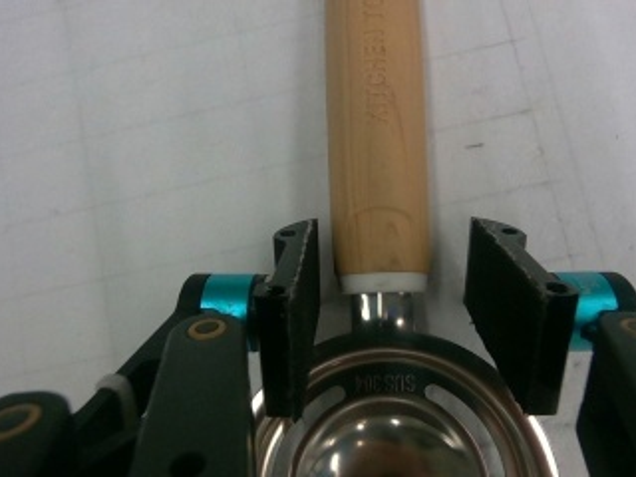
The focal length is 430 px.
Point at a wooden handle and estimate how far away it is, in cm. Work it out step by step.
Pixel: (378, 140)
Edge pixels: (328, 147), (425, 143)
Size in the image = sqrt((425 - 328)^2 + (147 - 143)^2) = 97 px
Real size ≈ 2.3 cm
Distance from the camera = focal length * real size / size in the image = 430 * 2.3 / 97 = 10.2 cm
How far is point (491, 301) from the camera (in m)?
0.08
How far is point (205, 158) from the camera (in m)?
0.11
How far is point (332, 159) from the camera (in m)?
0.10
